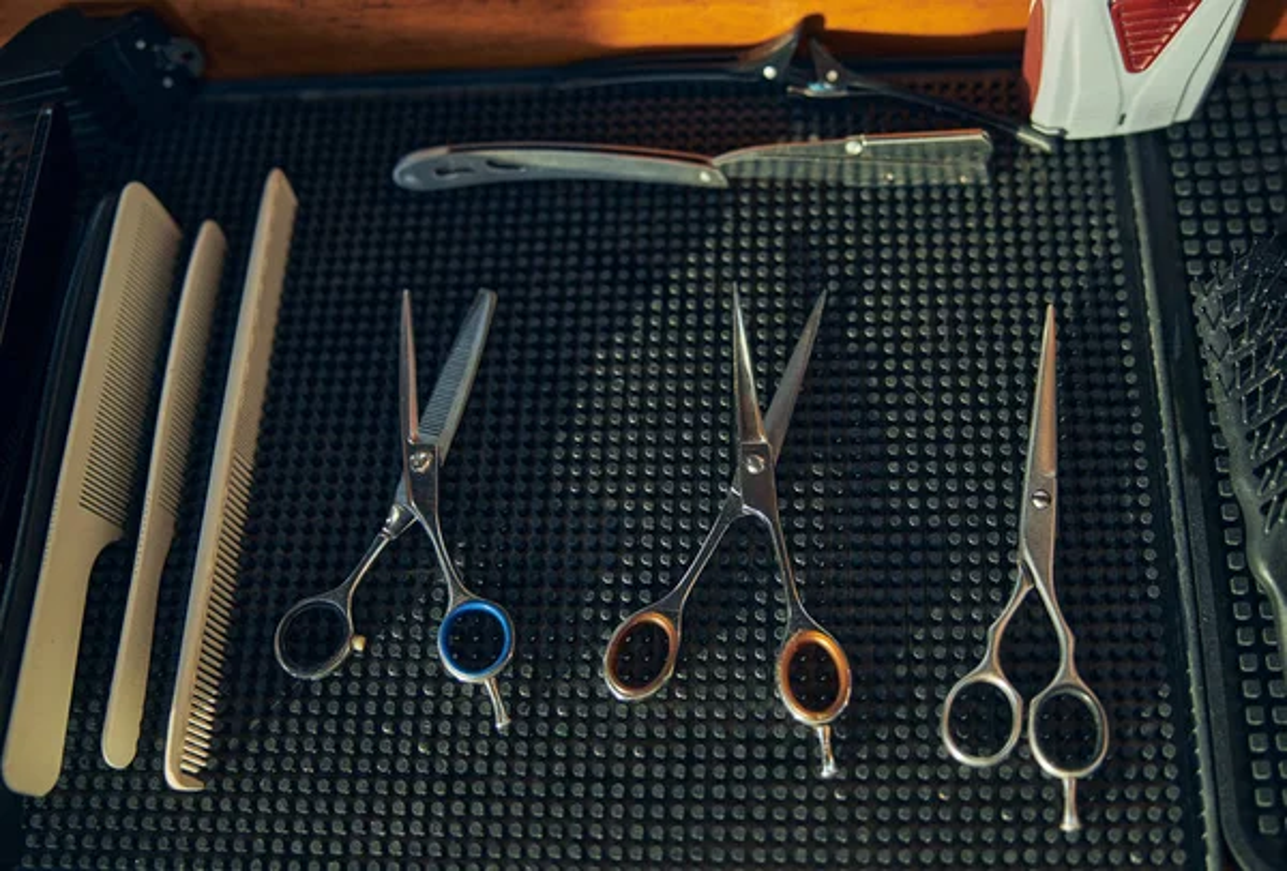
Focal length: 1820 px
Operator: Where along the depth axis is the scissor blade near 1043,455, counting from the camera?
Robot: 23.3in
Operator: Does the scissor handle ring near 1011,704 sit beyond the 10in mark from the camera?
Robot: yes
Operator: Is the spot at pixel 149,453 more than 60in from where the picture was taken?
Robot: no
Operator: At what distance from the camera does the fine-tooth comb near 226,496 appear?
Robot: 23.9in
Operator: Could you estimate how far the scissors with silver handle near 1043,586 is from the camera?
Robot: 22.7in
